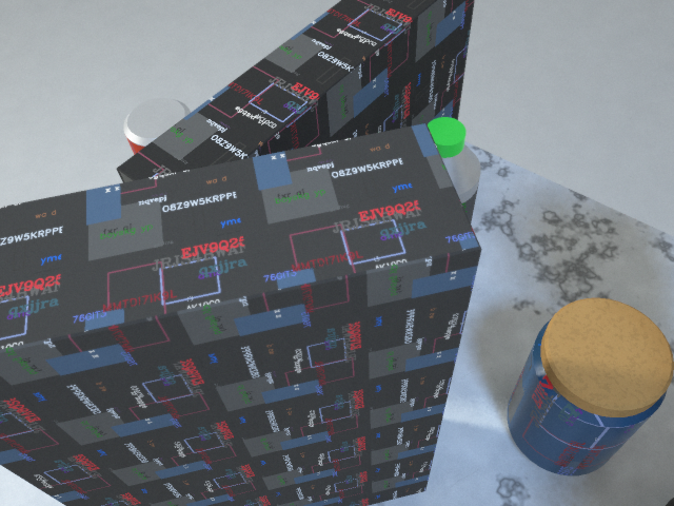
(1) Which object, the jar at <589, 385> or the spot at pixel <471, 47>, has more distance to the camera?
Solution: spot at pixel <471, 47>
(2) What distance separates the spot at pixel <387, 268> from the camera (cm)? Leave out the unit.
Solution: 20.6
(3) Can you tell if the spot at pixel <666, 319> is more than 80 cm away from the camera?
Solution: No.
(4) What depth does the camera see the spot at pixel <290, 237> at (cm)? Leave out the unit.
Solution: 21.4
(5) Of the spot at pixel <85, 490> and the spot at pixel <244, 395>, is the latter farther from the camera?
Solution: No.
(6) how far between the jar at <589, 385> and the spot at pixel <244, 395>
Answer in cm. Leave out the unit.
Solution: 20.8
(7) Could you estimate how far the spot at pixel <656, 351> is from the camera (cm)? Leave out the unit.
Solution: 37.1
